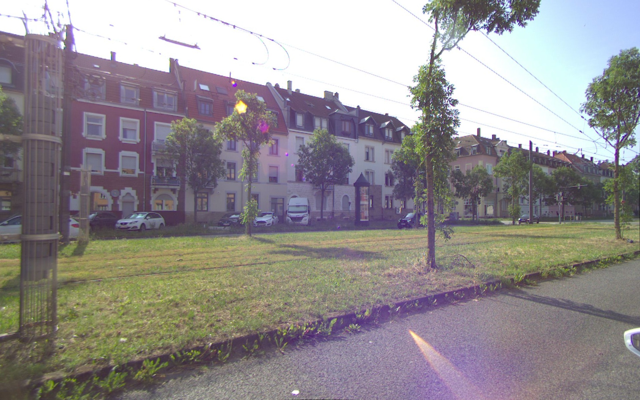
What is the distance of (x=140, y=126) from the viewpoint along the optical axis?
32081 millimetres

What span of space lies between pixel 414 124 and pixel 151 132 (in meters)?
32.0

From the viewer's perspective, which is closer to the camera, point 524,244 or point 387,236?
point 524,244

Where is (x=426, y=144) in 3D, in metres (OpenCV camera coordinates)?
(2.27, -1.22, 7.19)

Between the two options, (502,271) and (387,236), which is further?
(387,236)

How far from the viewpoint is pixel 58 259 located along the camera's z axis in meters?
8.67

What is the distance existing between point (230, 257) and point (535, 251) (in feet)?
27.7

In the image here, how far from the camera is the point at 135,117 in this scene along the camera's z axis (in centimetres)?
3182

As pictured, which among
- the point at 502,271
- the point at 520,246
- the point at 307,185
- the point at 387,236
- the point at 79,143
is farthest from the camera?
the point at 307,185

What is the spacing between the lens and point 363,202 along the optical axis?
33.7 meters

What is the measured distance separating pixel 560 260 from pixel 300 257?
20.8ft

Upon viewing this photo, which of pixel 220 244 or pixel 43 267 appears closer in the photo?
pixel 43 267

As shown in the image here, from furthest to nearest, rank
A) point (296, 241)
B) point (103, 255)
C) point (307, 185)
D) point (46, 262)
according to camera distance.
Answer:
point (307, 185) > point (296, 241) > point (103, 255) > point (46, 262)

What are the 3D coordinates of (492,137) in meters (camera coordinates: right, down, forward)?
(39.83, -14.59, 76.74)

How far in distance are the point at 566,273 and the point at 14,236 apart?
9.19 metres

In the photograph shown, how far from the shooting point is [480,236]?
595 inches

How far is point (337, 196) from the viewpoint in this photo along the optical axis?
4526 centimetres

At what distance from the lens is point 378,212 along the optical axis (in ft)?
163

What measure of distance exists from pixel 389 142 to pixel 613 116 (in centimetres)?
3718

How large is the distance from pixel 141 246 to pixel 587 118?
65.4 feet

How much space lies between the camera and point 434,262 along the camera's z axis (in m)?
7.06

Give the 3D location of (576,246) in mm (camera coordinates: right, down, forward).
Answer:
(7967, 1337, 10286)

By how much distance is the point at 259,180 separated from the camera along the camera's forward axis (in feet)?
128
